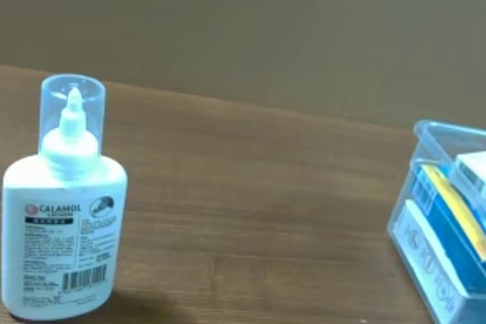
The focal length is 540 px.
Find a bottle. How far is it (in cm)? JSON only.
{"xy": [63, 183], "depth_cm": 26.2}
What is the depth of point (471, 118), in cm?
68.3
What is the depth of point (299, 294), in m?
0.38
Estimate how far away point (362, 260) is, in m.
0.43
